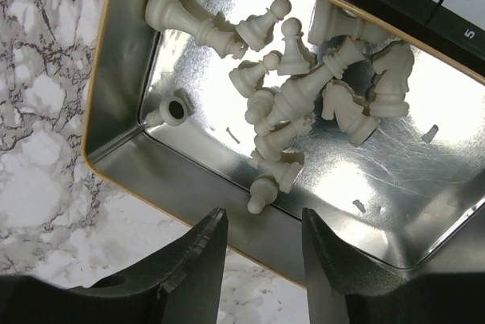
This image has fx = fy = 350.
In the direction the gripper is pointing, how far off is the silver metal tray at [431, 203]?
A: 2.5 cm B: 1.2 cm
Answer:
A
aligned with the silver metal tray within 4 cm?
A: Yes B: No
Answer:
B
